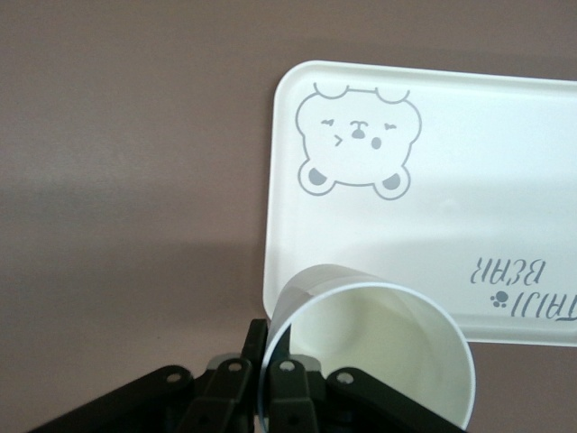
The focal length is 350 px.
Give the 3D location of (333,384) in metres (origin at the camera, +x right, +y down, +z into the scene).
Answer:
(0.013, 0.051, 0.108)

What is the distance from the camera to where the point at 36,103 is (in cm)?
27.6

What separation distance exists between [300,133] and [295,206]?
58 millimetres

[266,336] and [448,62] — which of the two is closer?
[266,336]

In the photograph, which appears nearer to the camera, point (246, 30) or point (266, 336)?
point (266, 336)

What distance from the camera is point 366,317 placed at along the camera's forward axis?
0.692 ft

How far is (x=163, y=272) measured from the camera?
0.966 feet

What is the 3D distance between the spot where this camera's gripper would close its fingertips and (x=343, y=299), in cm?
6.6

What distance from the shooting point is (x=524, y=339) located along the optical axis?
0.304 m

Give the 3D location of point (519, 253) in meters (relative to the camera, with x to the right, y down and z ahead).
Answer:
(0.198, 0.028, 0.300)

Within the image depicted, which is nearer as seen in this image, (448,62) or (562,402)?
(448,62)

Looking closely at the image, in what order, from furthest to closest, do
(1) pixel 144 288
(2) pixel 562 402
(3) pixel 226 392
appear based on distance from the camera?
(2) pixel 562 402, (1) pixel 144 288, (3) pixel 226 392

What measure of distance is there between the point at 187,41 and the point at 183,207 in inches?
5.19

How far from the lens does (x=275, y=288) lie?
29.4 cm

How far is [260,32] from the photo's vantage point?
0.904 feet

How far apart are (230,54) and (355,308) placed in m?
0.215

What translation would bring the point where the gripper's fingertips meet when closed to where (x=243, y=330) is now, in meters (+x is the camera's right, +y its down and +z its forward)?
(-0.031, 0.033, 0.138)

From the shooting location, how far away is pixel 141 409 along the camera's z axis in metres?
0.096

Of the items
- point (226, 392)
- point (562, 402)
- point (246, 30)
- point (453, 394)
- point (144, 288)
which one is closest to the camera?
point (226, 392)

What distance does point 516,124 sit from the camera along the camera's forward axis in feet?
0.942

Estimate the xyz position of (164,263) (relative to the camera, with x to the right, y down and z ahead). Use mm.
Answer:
(-107, 37, 294)

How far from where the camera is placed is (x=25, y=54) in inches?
10.70

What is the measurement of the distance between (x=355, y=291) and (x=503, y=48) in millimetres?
239

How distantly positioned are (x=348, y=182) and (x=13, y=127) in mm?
273

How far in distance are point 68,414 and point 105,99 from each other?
25.3 cm

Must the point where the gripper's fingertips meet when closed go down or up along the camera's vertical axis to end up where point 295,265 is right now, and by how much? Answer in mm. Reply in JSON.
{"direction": "up", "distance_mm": 24}

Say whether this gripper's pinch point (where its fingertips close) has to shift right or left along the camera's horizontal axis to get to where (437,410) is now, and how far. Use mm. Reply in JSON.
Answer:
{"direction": "right", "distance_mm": 77}
